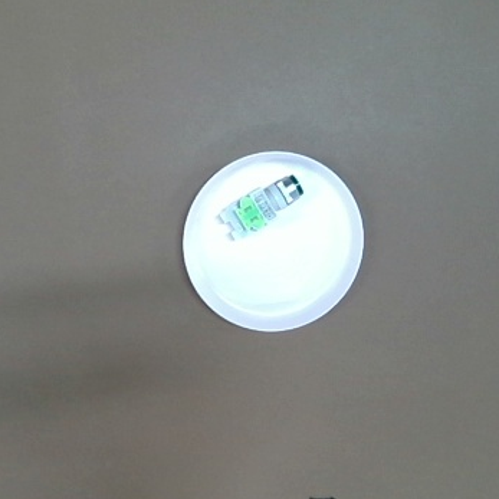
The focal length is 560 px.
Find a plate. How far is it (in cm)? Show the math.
Position in the image: (272, 279)
Edges: (191, 282), (354, 201)
Apparent span = √((354 - 191)² + (282 - 201)²) = 182 px
Physical span ≈ 18.5 cm
Distance = focal length × physical span / apparent span = 560 × 18.5 / 182 = 56.9 cm
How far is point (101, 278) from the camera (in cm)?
60.3
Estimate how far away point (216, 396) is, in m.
0.625
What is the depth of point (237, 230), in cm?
56.9
